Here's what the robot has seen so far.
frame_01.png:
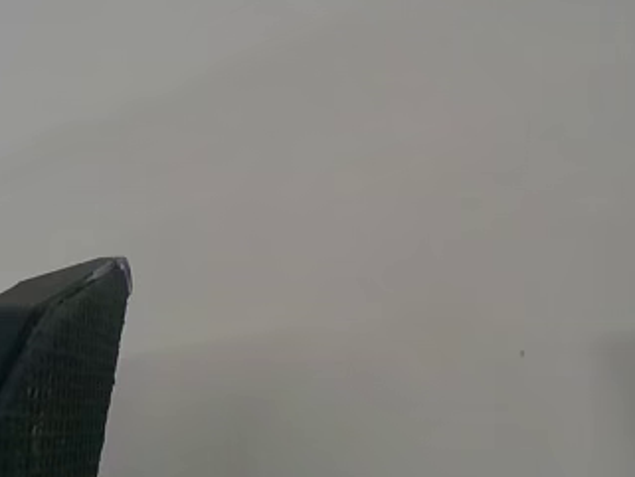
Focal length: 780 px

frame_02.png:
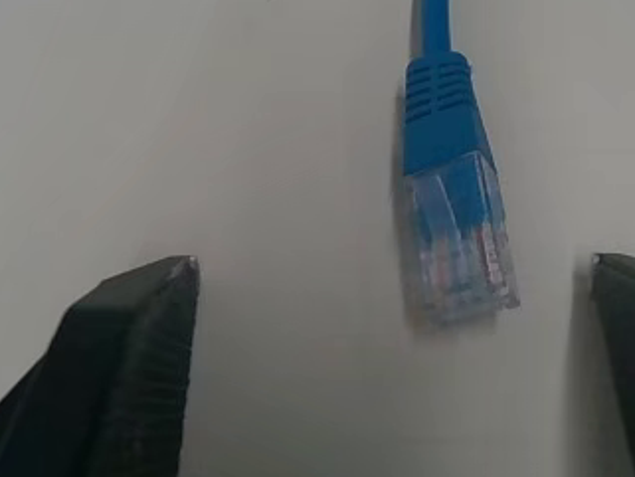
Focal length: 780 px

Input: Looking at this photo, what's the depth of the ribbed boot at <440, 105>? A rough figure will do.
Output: Approximately 10 centimeters.
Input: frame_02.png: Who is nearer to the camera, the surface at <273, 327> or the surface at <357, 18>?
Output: The surface at <273, 327> is closer to the camera.
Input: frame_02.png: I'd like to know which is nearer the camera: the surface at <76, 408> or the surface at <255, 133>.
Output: Pretty sure it's the surface at <76, 408>.
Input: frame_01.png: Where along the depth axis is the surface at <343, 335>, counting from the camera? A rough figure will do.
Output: 13 centimeters.
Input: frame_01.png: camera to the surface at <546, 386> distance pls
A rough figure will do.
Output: I'd say 12 centimeters.
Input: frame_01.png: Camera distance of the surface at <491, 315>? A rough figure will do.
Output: 13 centimeters.
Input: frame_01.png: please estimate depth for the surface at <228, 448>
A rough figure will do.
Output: Maybe 11 centimeters.
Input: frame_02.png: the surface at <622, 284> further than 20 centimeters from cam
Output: no
